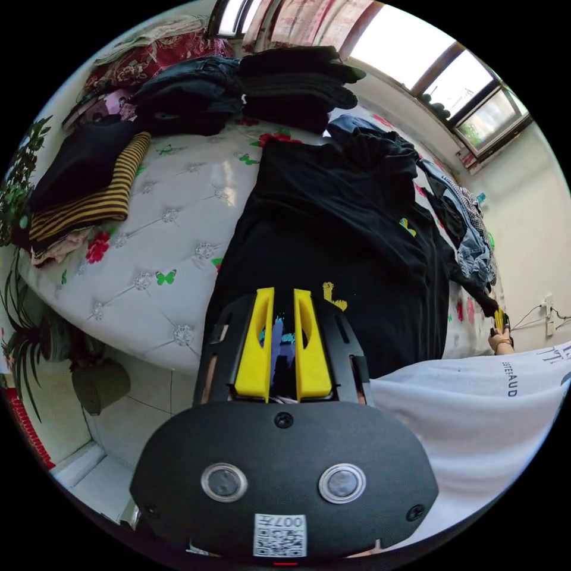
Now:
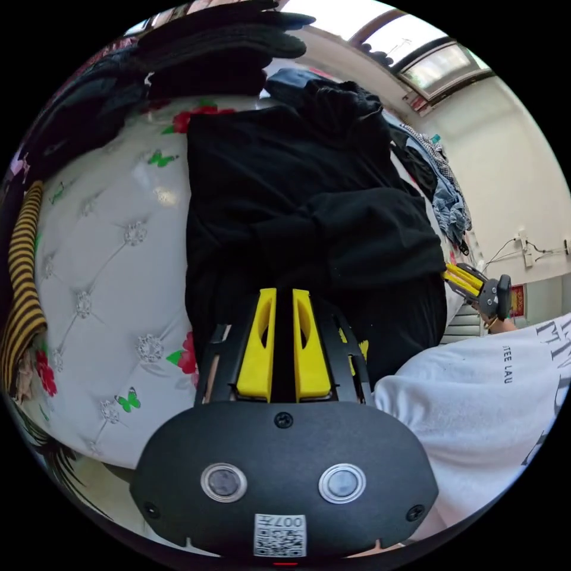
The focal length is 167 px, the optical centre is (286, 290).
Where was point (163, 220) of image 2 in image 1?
[241, 192]
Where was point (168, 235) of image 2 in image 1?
[242, 200]
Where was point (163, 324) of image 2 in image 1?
[219, 241]
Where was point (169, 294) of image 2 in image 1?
[231, 228]
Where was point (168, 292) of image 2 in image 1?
[231, 226]
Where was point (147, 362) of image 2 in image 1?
[196, 258]
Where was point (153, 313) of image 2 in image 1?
[216, 234]
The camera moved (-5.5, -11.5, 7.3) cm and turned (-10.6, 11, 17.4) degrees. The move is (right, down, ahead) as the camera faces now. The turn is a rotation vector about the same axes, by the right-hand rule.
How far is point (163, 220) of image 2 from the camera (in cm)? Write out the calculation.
Match in image 1: (241, 192)
Lens distortion: too large to triangulate
Estimated depth: about 15.4 cm
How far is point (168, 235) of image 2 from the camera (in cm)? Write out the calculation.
Match in image 1: (242, 200)
Lens distortion: too large to triangulate
Estimated depth: about 15.5 cm
